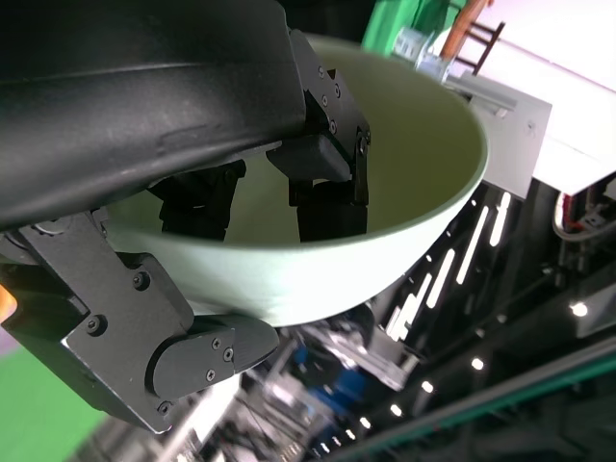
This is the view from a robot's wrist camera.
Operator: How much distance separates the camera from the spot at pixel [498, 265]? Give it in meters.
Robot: 5.173 m
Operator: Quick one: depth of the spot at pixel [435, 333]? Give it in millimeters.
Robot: 5749 mm
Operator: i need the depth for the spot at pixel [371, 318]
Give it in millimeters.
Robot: 2013 mm
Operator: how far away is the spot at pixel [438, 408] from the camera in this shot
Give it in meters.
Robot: 4.988 m
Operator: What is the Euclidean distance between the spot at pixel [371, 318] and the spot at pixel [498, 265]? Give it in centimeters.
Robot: 387.0 cm
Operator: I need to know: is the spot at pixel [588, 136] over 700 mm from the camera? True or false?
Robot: true
